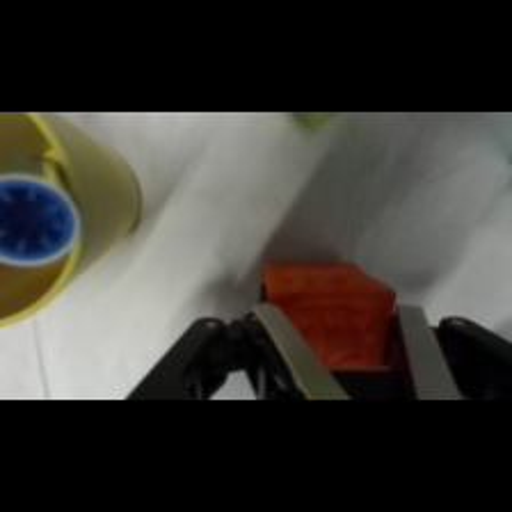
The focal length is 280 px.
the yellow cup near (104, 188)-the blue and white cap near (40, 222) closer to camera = The blue and white cap
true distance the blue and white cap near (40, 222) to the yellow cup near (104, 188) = 4.2 centimetres
